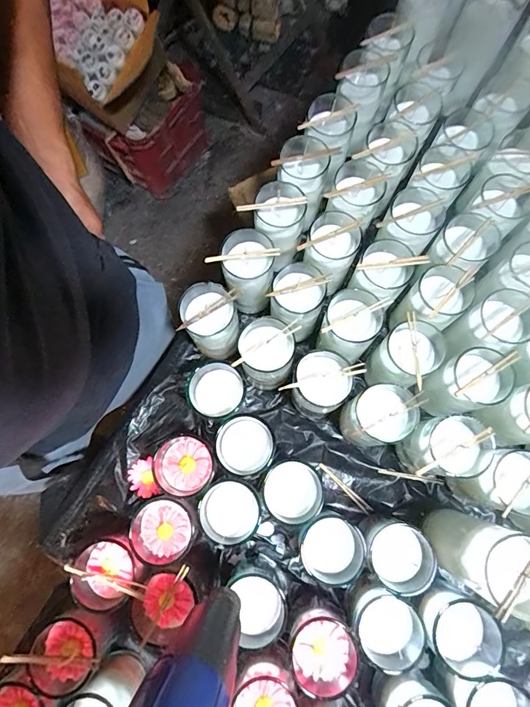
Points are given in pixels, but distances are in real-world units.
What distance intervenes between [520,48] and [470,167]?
27.9 centimetres

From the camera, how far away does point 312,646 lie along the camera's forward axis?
1.354 ft

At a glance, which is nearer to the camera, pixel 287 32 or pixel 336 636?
pixel 336 636

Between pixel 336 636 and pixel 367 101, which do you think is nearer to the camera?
pixel 336 636

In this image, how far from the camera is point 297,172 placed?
0.53 m

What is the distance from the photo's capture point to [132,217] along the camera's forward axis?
141.2 cm

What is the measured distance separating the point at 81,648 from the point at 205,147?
147.9 cm

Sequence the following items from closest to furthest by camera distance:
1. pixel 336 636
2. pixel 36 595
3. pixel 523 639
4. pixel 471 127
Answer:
1. pixel 336 636
2. pixel 523 639
3. pixel 471 127
4. pixel 36 595

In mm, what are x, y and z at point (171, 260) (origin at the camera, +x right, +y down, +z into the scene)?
(-338, -336, 1395)

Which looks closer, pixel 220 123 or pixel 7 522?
pixel 7 522

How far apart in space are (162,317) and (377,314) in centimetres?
31.4

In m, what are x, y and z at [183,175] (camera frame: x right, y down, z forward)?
(-0.315, -0.686, 1.491)

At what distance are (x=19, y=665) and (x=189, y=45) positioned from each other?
196.4 cm

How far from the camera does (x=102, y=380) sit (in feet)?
1.56

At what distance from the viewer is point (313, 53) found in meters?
1.46

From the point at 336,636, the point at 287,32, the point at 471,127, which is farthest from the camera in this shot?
the point at 287,32

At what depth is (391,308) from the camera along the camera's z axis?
0.59 meters

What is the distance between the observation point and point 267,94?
1.55 meters

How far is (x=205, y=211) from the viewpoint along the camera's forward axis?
1.43 m

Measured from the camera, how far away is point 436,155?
539 mm

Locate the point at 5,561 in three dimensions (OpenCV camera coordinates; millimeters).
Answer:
(-768, 616, 1145)

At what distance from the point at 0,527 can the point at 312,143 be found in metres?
1.35

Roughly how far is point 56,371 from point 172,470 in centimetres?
20.2
